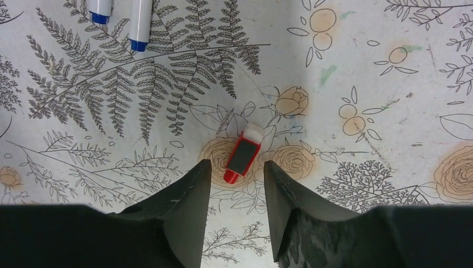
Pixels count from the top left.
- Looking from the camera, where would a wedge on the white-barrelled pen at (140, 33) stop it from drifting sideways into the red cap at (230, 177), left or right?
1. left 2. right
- 2
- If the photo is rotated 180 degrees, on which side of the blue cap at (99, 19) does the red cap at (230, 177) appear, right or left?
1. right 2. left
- 2
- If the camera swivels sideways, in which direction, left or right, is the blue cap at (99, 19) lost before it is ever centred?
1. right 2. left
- 1
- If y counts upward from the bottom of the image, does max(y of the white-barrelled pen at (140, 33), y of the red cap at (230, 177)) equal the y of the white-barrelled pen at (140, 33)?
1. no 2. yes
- 2
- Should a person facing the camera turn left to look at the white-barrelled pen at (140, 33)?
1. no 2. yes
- 1
